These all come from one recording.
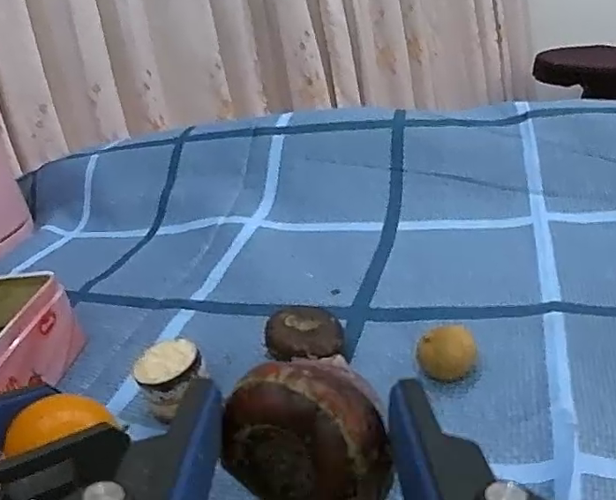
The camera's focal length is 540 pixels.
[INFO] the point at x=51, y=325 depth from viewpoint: 28.2 cm
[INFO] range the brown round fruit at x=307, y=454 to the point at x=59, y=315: 23.0 cm
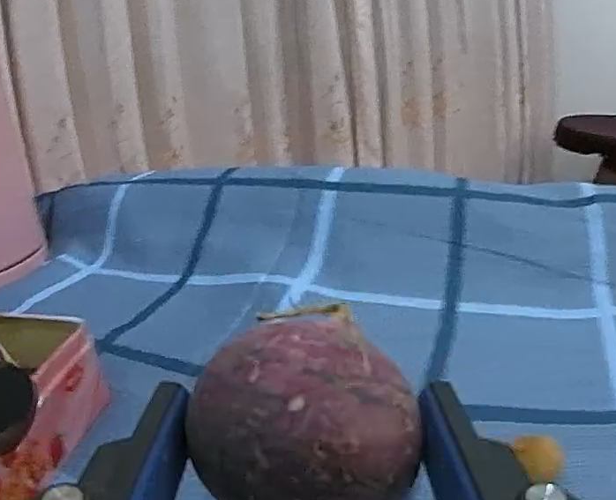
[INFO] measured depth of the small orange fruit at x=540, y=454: 19.1 cm
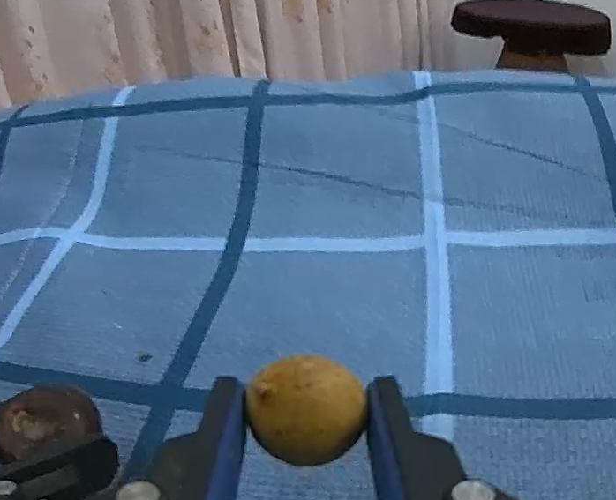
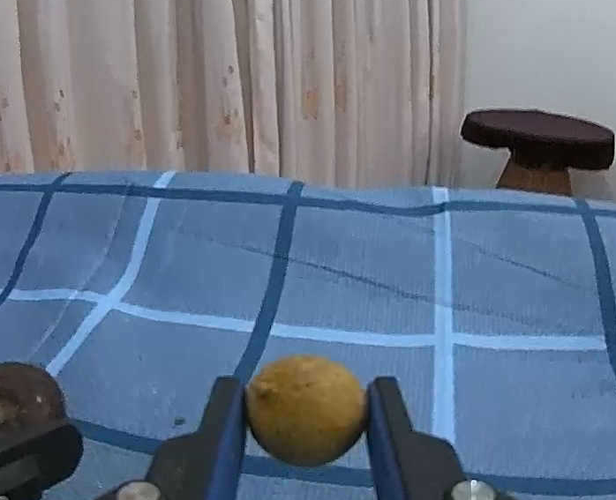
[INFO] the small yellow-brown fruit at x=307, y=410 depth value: 10.5 cm
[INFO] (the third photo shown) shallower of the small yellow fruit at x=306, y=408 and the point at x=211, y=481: the point at x=211, y=481
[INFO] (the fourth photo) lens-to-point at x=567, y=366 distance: 26.5 cm
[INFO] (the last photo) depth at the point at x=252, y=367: 28.5 cm
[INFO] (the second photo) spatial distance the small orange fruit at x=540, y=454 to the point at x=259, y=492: 14.9 cm
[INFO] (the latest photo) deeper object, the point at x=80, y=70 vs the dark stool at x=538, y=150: the dark stool at x=538, y=150
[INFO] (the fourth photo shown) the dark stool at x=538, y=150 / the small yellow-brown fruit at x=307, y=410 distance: 192.9 cm
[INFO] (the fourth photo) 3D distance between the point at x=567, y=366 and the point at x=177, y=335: 22.2 cm
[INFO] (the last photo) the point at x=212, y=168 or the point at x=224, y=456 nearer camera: the point at x=224, y=456
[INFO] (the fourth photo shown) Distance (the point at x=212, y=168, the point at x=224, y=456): 142.9 cm
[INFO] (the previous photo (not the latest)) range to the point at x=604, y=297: 21.8 cm
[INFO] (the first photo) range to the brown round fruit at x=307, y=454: 11.4 cm
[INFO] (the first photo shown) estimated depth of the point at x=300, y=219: 40.5 cm
